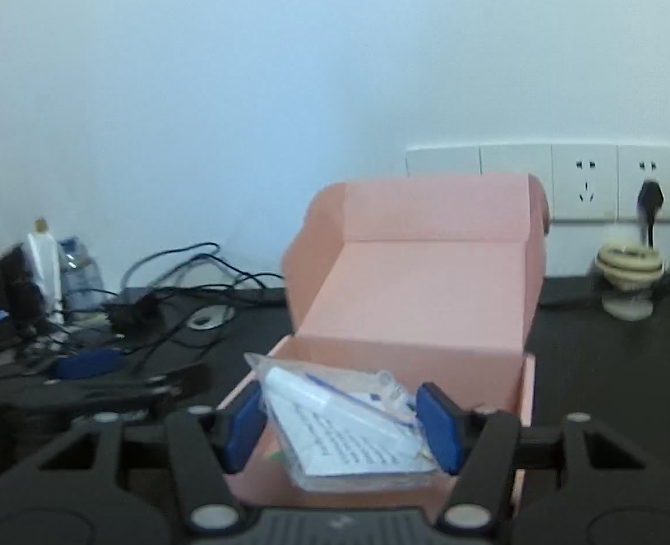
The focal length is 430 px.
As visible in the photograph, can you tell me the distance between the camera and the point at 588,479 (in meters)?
0.058

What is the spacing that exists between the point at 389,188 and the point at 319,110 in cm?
18.3

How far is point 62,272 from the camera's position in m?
0.628

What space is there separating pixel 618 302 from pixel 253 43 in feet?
1.696

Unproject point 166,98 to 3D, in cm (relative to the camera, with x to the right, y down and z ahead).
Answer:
(-23.5, -24.5, 53.2)

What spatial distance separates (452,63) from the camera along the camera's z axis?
16.82 inches

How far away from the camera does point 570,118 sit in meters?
0.409

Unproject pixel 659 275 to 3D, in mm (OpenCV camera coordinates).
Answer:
(355, -1, 371)

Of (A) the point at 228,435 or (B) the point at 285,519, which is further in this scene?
(A) the point at 228,435

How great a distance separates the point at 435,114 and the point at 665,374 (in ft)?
1.171

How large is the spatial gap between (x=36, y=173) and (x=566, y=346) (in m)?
0.862

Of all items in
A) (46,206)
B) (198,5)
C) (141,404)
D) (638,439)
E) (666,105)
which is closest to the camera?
(141,404)

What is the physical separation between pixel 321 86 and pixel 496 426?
0.470m

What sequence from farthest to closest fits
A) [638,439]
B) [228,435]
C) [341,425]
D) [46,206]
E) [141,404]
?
1. [46,206]
2. [638,439]
3. [141,404]
4. [341,425]
5. [228,435]

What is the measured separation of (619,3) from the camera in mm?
338

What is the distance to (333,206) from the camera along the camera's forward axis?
0.378 metres

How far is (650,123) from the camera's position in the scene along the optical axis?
378 mm

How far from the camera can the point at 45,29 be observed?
0.535 metres

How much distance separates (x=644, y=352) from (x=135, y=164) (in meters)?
0.676

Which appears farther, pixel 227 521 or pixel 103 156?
pixel 103 156

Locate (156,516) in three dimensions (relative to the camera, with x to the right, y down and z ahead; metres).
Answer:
(-0.026, 0.036, 0.052)

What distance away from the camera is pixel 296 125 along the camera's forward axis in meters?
0.502
